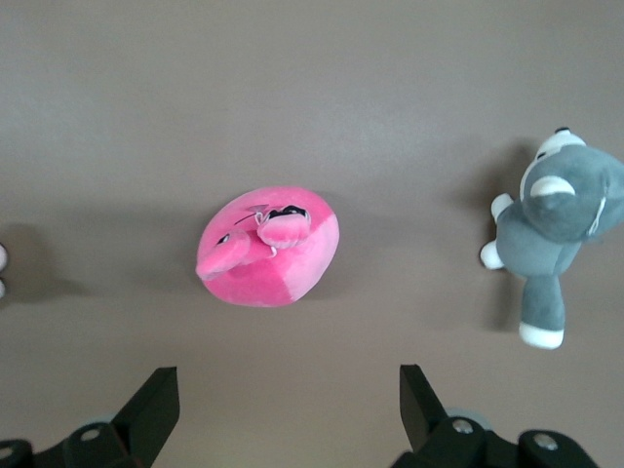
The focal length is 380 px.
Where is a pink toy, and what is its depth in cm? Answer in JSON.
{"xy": [267, 248], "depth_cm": 40.0}
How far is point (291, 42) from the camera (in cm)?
51.8
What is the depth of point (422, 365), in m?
0.598
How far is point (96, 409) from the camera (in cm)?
59.8
